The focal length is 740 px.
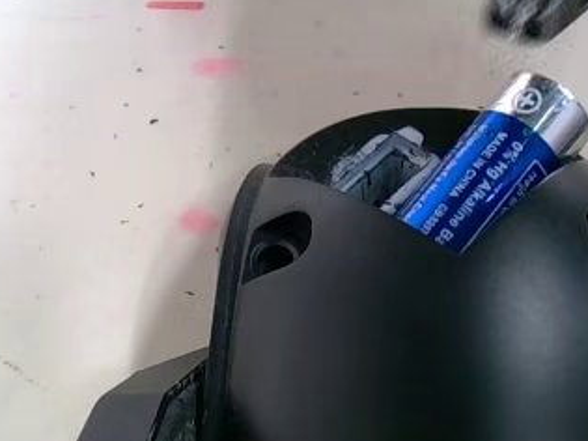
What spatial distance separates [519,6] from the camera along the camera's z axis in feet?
0.299

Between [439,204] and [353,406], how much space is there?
0.028 m

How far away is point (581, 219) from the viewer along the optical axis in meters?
0.090

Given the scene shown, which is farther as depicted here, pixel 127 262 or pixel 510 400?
pixel 127 262

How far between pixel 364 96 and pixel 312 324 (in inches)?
2.85

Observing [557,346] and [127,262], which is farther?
[127,262]

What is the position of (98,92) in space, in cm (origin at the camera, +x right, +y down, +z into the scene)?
(-3.8, -2.5, 15.0)

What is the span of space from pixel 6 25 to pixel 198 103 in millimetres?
49

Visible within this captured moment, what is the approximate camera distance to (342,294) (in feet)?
0.276

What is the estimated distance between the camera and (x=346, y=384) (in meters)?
0.077

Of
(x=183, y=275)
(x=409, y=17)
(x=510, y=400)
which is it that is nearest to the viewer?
(x=510, y=400)

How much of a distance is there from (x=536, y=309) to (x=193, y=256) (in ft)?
0.206

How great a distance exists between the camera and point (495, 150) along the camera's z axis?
9.0 centimetres

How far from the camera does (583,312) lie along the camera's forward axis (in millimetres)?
82

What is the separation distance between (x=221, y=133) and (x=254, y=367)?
0.225ft

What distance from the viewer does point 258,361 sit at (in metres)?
0.082

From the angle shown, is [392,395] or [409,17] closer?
[392,395]

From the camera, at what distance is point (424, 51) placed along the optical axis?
0.493 ft

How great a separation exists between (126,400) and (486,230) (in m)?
0.046

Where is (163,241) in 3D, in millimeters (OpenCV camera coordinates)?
(-22, 4, 128)

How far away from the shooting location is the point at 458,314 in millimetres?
81

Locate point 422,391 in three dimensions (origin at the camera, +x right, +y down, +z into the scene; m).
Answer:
(0.014, 0.018, 0.077)

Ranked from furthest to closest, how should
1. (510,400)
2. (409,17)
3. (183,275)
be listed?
(409,17), (183,275), (510,400)
